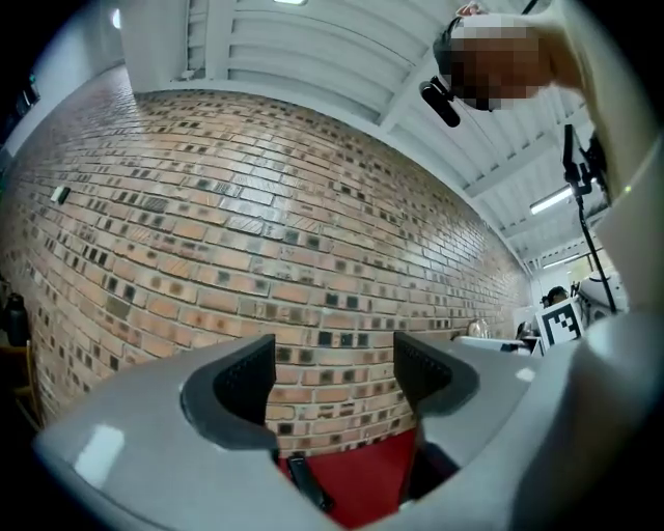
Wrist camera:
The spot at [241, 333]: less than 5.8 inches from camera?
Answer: No.
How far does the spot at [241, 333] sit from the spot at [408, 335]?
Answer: Estimated: 16.2 inches.
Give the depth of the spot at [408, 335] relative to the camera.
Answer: Close to 3.6 inches.
